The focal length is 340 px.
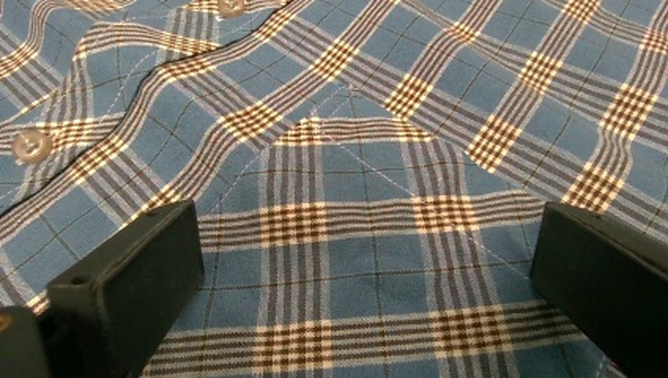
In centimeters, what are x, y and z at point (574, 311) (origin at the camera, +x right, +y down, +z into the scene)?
(5.1, 2.6, 7.1)

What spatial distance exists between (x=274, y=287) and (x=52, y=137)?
9.0 cm

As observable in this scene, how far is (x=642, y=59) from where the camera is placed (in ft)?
0.421

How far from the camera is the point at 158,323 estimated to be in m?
0.064

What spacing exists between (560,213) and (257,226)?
75 mm

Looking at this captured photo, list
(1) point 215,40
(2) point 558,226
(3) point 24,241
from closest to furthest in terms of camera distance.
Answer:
(2) point 558,226 → (3) point 24,241 → (1) point 215,40

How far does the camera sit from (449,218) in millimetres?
100

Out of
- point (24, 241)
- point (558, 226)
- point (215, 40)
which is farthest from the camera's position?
point (215, 40)

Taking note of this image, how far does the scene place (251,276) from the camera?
9.3 cm

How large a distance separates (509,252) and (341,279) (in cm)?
4.8

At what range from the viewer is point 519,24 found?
13.9cm

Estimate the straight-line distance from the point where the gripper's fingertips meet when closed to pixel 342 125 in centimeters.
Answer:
2.9

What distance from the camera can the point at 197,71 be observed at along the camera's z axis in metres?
0.119

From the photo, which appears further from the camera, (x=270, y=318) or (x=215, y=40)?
(x=215, y=40)

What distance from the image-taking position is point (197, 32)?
12.9 centimetres

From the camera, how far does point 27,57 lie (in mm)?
132

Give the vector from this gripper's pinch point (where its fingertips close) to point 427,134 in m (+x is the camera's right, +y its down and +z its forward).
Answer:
(0.023, -0.025, 0.002)

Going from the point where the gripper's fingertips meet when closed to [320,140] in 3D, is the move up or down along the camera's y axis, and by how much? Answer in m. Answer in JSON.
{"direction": "up", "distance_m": 0.022}

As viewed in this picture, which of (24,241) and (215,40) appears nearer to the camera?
(24,241)

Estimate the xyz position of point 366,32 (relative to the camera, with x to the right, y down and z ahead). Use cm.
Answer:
(1.3, -6.2, 13.5)

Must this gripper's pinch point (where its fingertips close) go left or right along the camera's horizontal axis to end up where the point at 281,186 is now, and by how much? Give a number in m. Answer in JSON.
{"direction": "left", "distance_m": 0.024}

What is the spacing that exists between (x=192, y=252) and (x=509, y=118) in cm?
10.6

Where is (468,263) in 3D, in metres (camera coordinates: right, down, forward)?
(0.037, 0.021, 0.094)

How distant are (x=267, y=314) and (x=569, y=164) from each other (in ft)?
0.334

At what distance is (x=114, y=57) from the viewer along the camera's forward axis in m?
0.118
